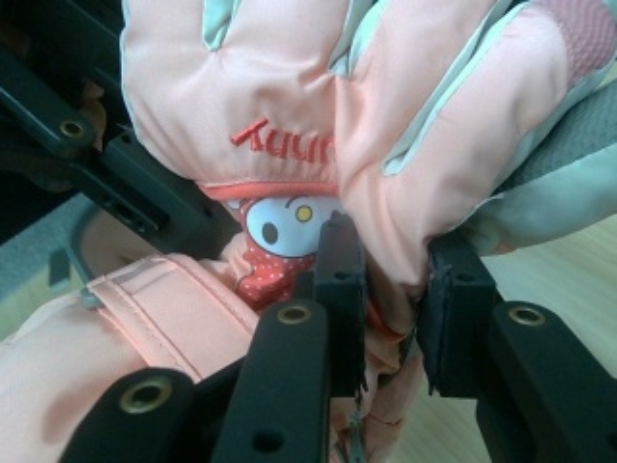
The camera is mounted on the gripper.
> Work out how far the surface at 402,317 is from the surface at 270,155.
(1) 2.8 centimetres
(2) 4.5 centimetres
(2) 4.5 centimetres
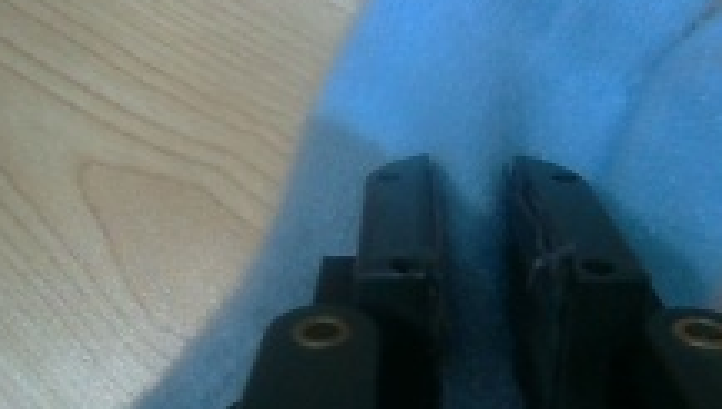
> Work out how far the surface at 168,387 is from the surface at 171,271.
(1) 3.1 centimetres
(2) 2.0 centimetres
(2) 2.0 centimetres
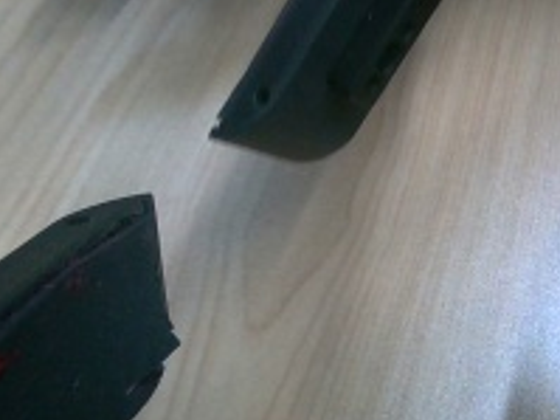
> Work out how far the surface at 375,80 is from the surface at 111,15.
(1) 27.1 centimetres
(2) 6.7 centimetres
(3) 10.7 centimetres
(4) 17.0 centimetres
(3) 10.7 centimetres
